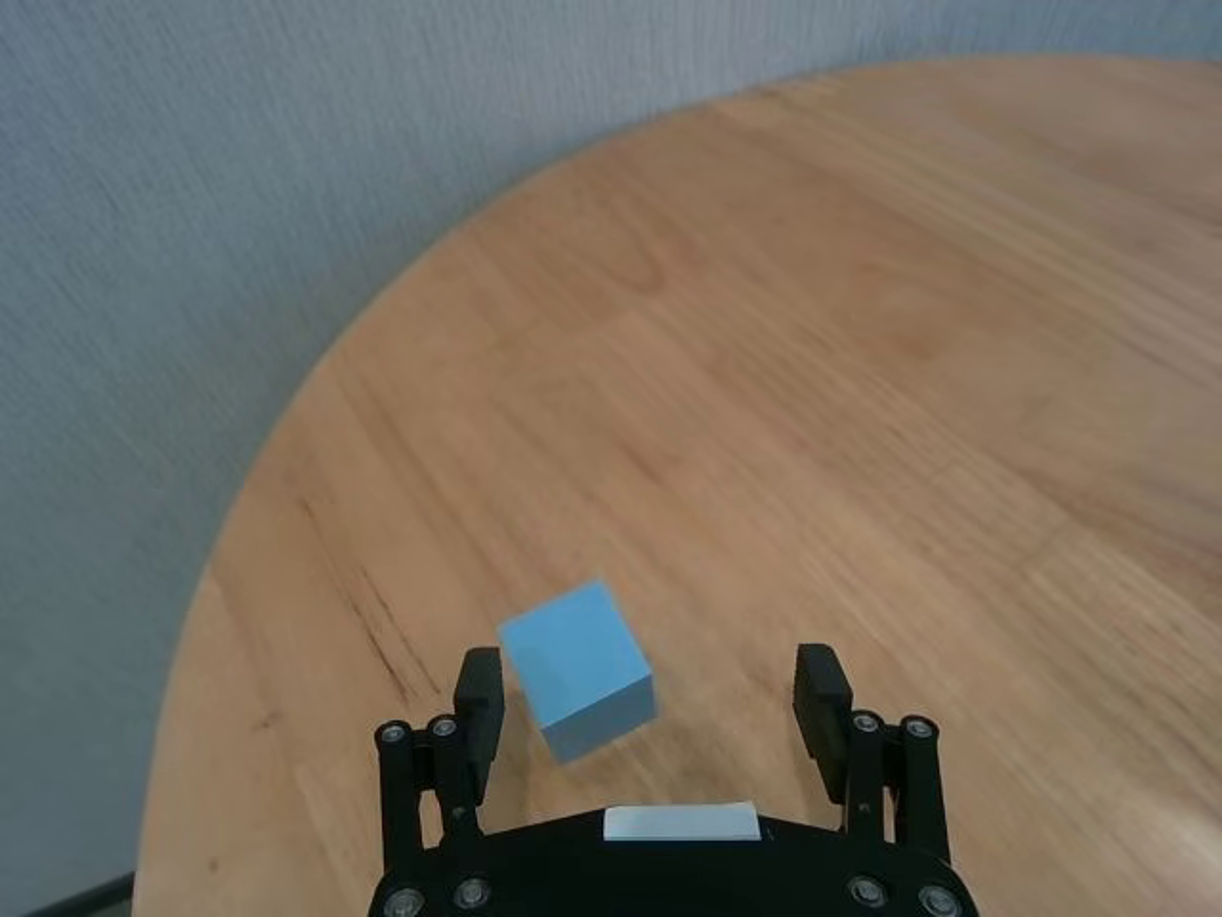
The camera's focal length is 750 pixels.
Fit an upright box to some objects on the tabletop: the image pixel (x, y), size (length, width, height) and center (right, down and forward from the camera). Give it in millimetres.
- blue cube: [585, 679]; [31, 29, 31]; [-7, 58, 196] mm

